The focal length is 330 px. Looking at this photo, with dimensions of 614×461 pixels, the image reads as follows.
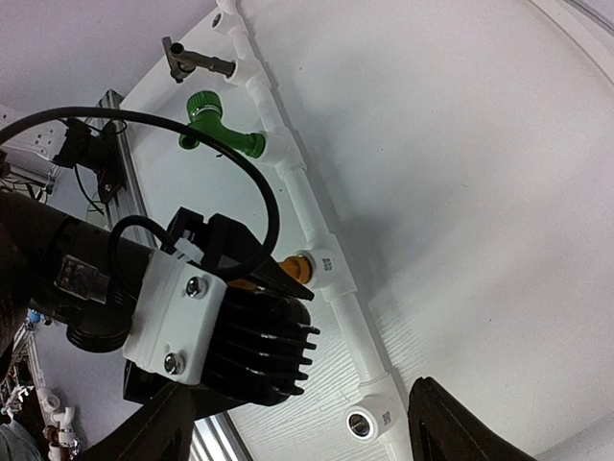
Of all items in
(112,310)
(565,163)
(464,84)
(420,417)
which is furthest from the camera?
(464,84)

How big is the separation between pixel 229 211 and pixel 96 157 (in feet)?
1.09

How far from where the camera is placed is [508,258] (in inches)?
10.69

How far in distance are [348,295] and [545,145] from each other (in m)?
0.26

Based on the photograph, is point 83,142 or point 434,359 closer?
point 434,359

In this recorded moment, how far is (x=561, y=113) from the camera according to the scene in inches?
10.56

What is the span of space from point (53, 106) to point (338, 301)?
0.77 m

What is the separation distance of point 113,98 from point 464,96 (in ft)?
2.38

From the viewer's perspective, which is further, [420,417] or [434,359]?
[434,359]

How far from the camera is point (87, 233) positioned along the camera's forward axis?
0.15 meters

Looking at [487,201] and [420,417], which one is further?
[487,201]

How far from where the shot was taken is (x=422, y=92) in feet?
1.14

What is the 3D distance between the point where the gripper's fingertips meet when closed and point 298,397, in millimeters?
268

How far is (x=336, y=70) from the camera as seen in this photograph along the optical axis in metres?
0.41

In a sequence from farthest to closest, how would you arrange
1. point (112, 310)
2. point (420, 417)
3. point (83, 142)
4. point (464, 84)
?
point (83, 142) → point (464, 84) → point (112, 310) → point (420, 417)

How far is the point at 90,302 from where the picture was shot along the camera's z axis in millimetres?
137

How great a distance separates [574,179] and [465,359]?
0.21m

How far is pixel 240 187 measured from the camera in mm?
428

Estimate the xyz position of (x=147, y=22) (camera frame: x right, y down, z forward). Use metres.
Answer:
(-0.327, -0.447, 0.560)

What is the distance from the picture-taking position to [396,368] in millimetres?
295

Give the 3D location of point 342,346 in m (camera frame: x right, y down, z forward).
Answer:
(0.044, 0.117, 0.323)

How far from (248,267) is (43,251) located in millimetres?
108

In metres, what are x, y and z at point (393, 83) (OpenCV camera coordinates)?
(0.114, -0.181, 0.366)

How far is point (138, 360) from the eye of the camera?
131 mm

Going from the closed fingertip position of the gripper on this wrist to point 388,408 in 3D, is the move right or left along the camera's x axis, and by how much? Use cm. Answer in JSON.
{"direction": "right", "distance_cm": 7.4}

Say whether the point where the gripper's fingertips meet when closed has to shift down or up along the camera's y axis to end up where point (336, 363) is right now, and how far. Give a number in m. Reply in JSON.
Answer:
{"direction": "down", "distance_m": 0.085}

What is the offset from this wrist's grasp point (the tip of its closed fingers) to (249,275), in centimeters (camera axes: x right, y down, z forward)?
(-3.0, -2.7, 8.5)
